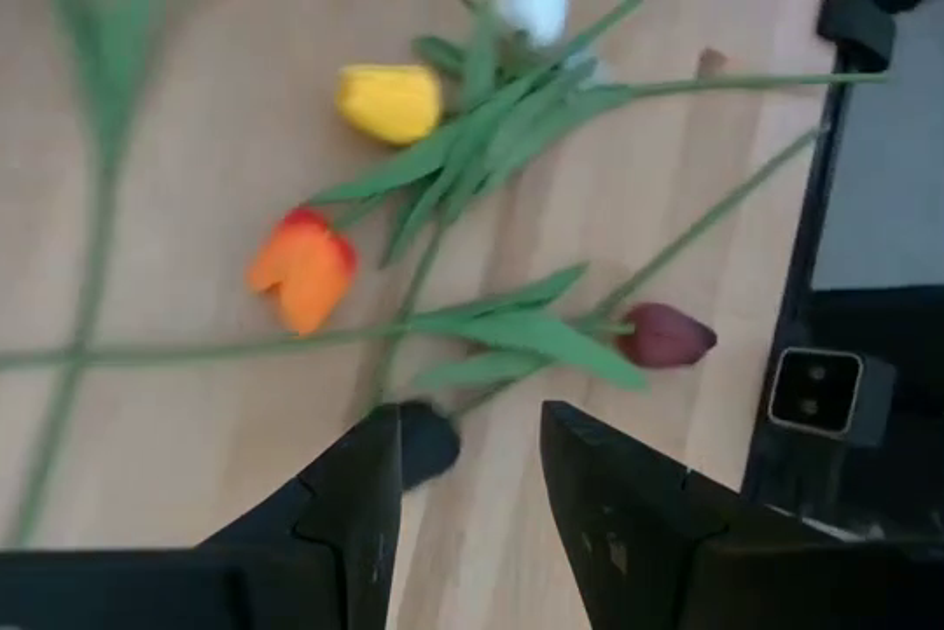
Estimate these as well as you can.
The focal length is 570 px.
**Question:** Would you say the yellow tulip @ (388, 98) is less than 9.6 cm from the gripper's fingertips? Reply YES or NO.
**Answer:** NO.

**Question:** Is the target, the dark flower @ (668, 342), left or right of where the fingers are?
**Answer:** Right.

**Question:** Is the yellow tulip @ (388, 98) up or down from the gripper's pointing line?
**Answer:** Up.

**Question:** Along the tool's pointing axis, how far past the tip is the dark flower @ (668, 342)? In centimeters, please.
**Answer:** 16.0 cm.

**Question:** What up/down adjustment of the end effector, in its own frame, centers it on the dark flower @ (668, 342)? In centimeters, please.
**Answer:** 4.9 cm down.

